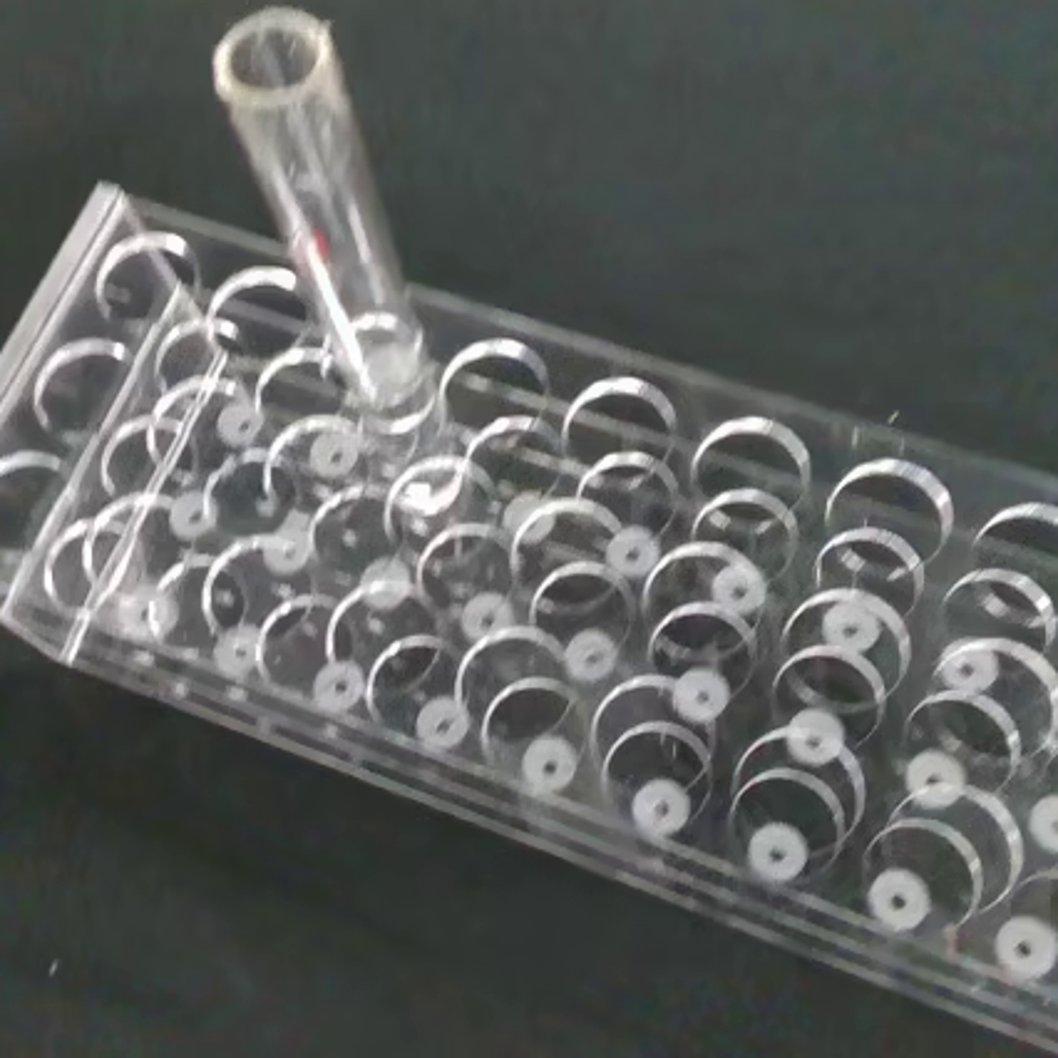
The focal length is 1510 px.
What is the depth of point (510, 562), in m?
0.33
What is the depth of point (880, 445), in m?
0.26
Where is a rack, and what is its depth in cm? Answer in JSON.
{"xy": [696, 686], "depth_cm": 31.2}
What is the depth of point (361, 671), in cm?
32.2
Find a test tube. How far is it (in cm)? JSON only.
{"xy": [314, 189], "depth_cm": 22.4}
